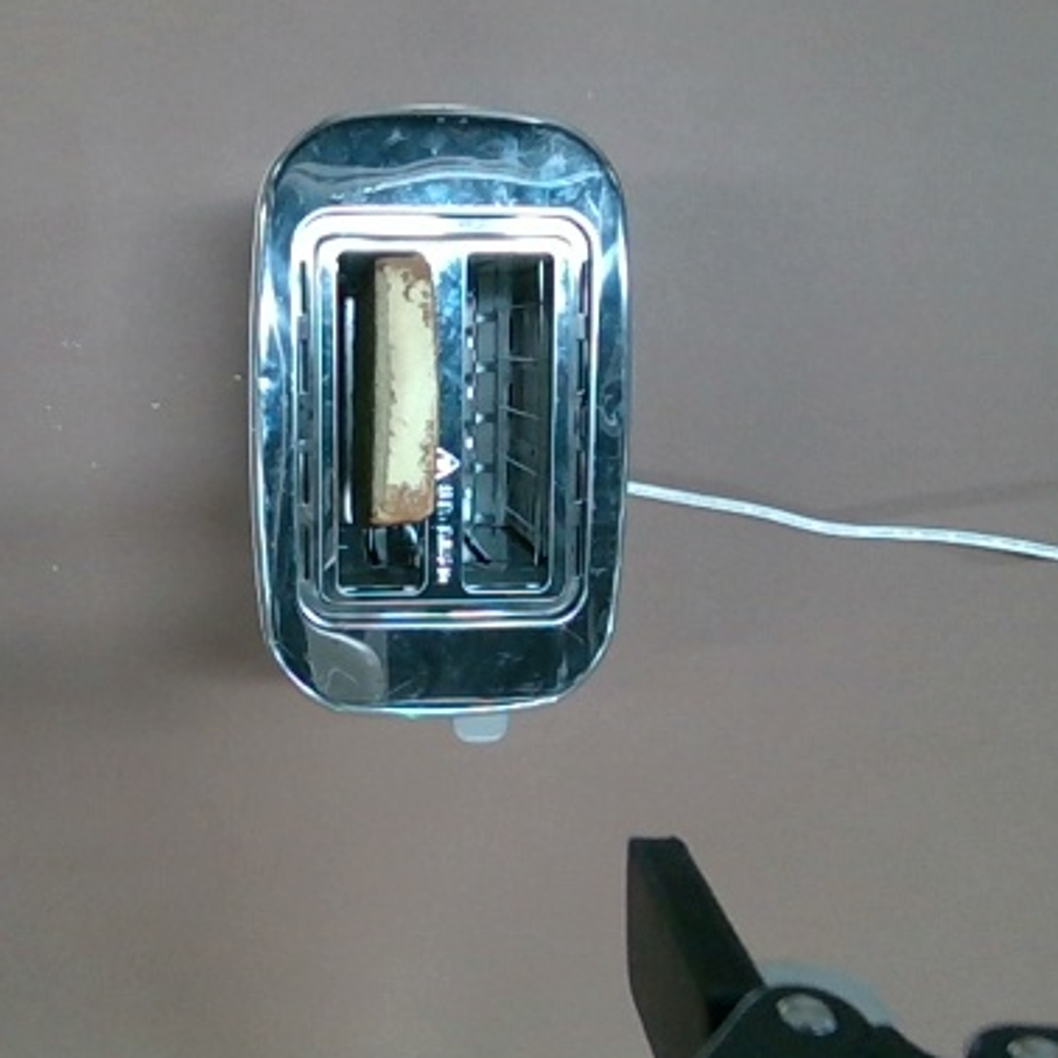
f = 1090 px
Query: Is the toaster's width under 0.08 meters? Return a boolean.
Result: False
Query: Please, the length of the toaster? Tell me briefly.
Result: In the real world, the longest dimension of the toaster is about 0.250 meters.
